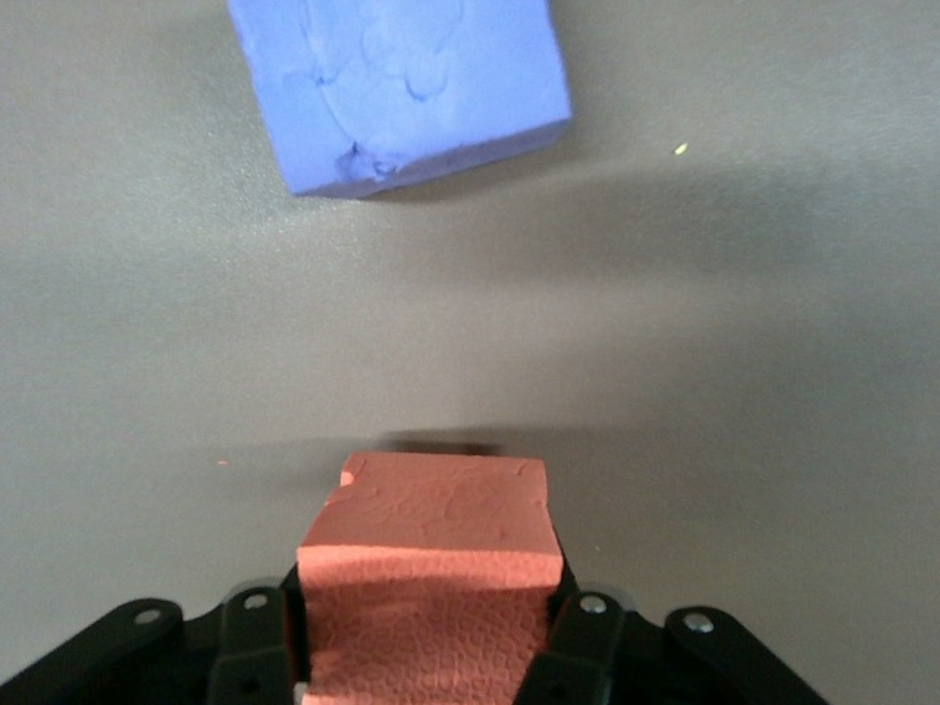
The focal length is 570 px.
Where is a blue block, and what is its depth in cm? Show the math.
Location: (384, 94)
Edges: (257, 99), (567, 99)
Apparent size = 567 − 257 = 310 px
True size ≈ 6.3 cm
Distance from the camera = focal length × true size / apparent size = 570 × 6.3 / 310 = 11.6 cm
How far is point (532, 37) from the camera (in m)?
0.112
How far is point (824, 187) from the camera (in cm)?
17.1
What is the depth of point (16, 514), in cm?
20.8
